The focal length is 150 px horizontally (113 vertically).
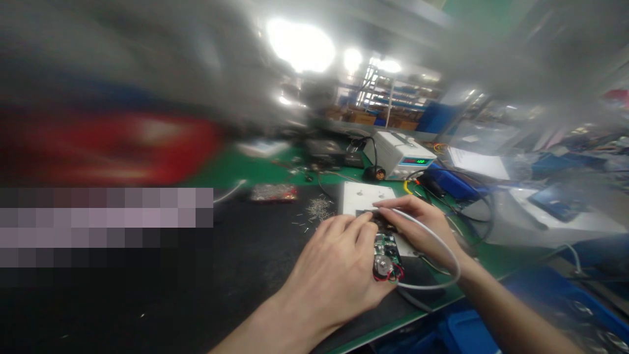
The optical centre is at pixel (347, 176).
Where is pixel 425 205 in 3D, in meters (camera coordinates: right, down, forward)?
(0.116, 0.057, 0.229)

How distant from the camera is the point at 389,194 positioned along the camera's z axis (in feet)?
1.164

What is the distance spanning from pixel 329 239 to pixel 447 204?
444mm

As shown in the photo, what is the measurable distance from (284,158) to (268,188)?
0.184m

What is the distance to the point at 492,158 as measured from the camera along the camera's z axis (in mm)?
636

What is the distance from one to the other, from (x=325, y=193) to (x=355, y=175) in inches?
5.98

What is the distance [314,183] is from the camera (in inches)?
17.40

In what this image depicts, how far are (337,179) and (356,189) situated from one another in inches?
5.71

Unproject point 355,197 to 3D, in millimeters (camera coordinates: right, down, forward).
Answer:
(17, 56, 326)

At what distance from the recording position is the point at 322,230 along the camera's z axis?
0.679 feet

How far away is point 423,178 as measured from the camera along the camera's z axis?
22.57 inches

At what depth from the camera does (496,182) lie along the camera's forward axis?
0.543 metres

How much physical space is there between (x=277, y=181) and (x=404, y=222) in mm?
338

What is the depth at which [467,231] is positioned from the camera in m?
0.406

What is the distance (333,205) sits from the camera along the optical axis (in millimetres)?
387

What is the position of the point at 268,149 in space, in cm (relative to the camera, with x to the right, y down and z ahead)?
(-26.7, -12.4, 52.2)

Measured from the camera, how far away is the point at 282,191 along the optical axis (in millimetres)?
373
